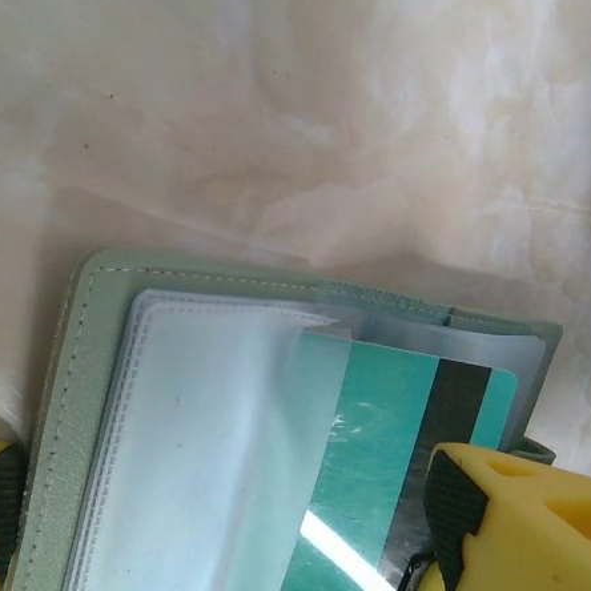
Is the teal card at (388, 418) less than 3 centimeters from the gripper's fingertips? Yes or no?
No.
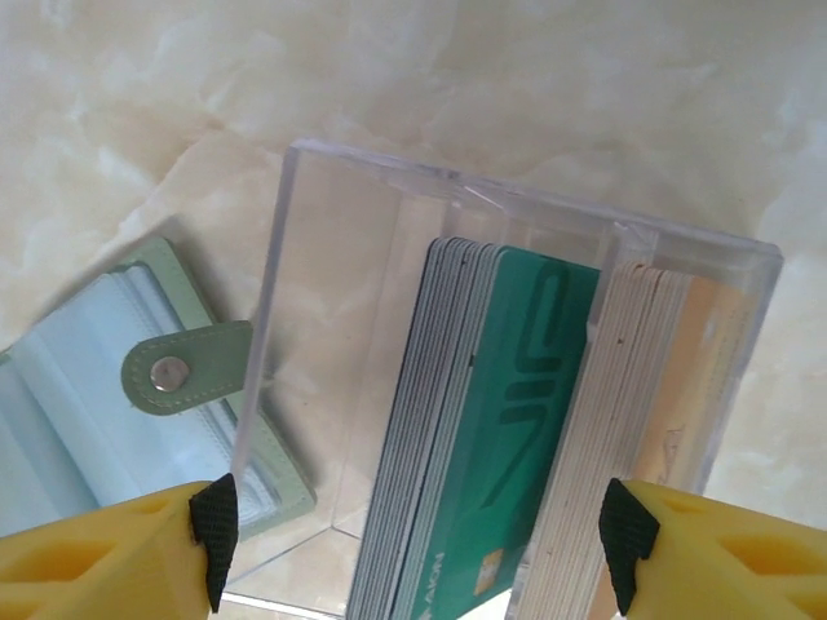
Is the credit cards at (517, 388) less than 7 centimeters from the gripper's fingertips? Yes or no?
Yes.
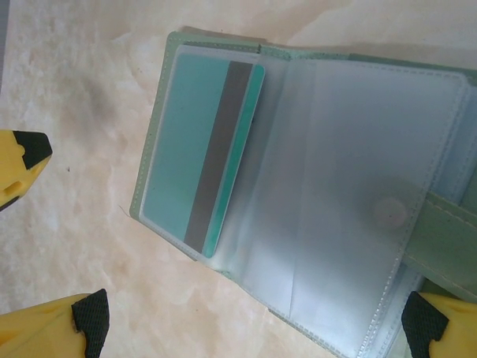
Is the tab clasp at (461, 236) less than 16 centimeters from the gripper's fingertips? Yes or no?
Yes.
